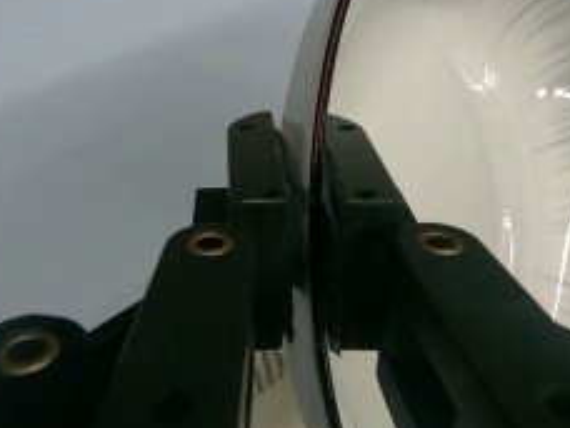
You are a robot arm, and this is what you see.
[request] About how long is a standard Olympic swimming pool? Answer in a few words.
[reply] 50 metres
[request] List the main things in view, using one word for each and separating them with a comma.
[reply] gripper, dish
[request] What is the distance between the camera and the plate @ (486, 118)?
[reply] approx. 0.190 m
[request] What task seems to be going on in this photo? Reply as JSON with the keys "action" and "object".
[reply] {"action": "gripping by the rim", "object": "pale dish with a dark rim"}
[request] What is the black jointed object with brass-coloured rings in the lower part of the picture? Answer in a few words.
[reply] a two-fingered gripper
